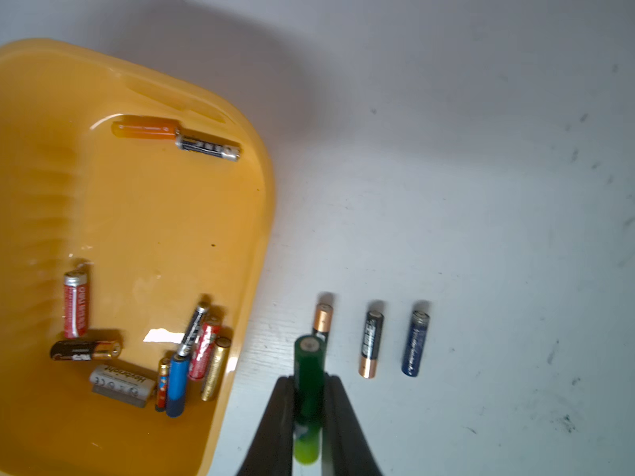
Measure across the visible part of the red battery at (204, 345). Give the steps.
Physical size ≈ 5.0 cm
Opposite edges: (194, 380), (214, 317)
Apparent size = √((214 − 194)² + (380 − 317)²) = 66 px
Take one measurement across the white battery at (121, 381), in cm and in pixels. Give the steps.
Physical size ≈ 4.8 cm
Opposite edges: (92, 372), (152, 391)
Apparent size = √((152 − 92)² + (391 − 372)²) = 63 px
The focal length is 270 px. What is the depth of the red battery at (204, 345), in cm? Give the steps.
Depth = focal length × physical size ÷ apparent size = 270 × 5.0 ÷ 66 = 20.5 cm
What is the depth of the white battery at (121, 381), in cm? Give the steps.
Depth = focal length × physical size ÷ apparent size = 270 × 4.8 ÷ 63 = 20.6 cm
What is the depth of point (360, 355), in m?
0.221
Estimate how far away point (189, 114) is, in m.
0.186
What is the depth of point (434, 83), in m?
0.187
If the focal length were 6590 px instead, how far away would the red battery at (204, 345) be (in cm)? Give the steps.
Depth = focal length × physical size ÷ apparent size = 6590 × 5.0 ÷ 66 = 499.2 cm
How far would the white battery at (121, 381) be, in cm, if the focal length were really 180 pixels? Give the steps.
Depth = focal length × physical size ÷ apparent size = 180 × 4.8 ÷ 63 = 13.7 cm
